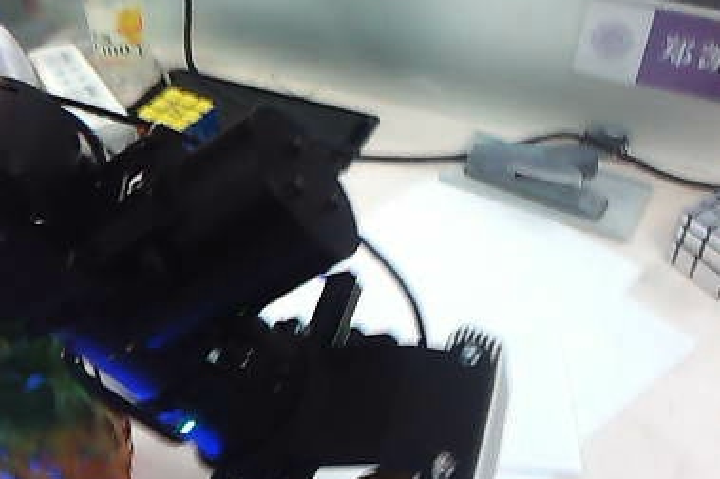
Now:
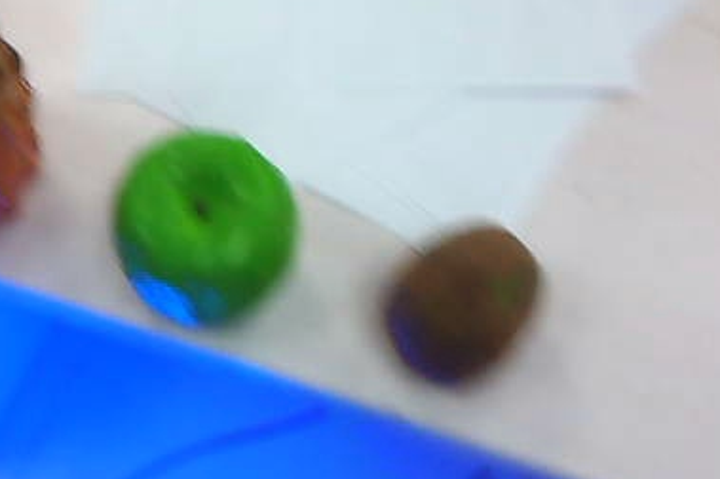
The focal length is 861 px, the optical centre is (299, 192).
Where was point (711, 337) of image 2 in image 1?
out of view
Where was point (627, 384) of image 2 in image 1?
out of view
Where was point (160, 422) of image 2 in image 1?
out of view
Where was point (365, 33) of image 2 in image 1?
hidden
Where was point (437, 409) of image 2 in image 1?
out of view
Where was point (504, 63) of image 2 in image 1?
hidden
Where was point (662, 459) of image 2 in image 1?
out of view
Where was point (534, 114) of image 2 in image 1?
out of view
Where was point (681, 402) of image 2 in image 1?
out of view
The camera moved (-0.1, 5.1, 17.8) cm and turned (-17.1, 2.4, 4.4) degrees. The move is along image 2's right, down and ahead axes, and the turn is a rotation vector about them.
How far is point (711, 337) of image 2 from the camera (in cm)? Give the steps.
In image 1: out of view, so can't triangulate
Depth ~ 37.7 cm
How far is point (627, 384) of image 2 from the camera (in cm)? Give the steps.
In image 1: out of view, so can't triangulate
Depth ~ 36.6 cm
